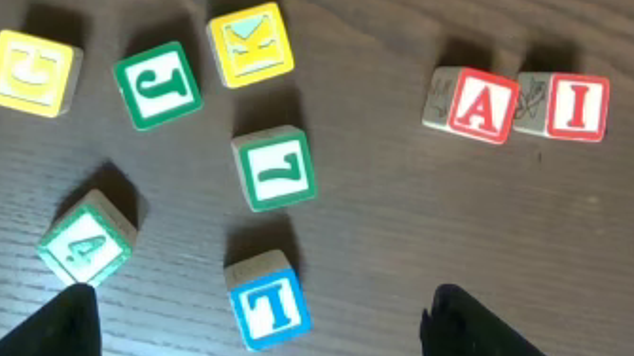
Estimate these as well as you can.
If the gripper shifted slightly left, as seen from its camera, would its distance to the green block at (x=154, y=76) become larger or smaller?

smaller

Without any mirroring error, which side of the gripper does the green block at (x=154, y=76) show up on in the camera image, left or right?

left

